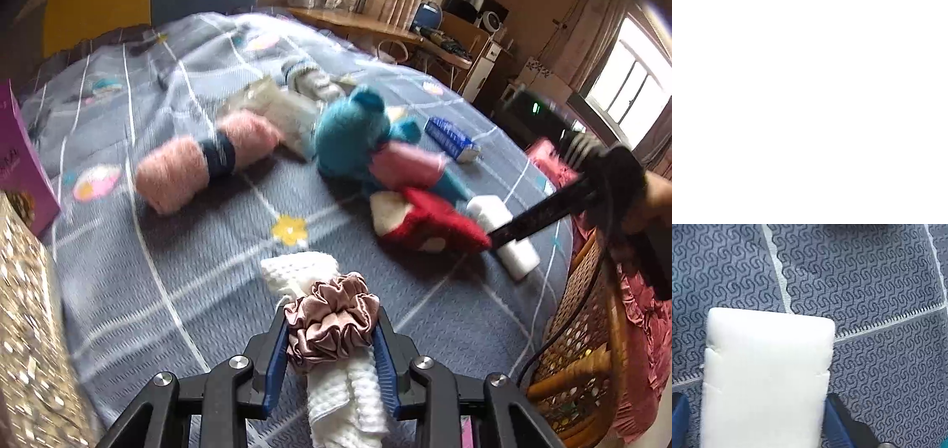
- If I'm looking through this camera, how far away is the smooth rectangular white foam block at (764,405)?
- The scene depth at the smooth rectangular white foam block at (764,405) is 4 inches.
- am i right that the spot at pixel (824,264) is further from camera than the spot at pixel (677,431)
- Yes.
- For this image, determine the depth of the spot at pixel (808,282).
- The camera sees the spot at pixel (808,282) at a depth of 5 inches.
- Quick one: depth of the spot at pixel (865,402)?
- Along the camera's viewing axis, the spot at pixel (865,402) is 6 inches out.
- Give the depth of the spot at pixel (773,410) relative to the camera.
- The scene depth at the spot at pixel (773,410) is 4 inches.
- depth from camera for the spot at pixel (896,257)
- In this image, the depth of the spot at pixel (896,257) is roughly 6 inches.
